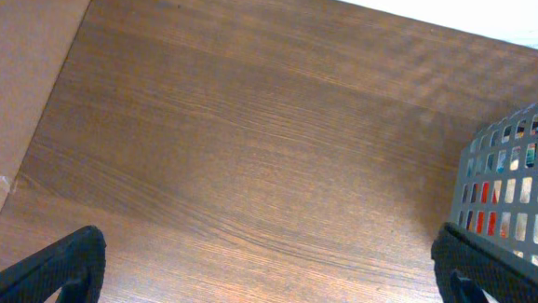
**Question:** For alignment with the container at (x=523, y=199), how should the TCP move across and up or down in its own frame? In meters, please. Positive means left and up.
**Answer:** (-0.232, -0.110)

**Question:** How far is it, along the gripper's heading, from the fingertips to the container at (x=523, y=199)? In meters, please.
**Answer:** 0.161

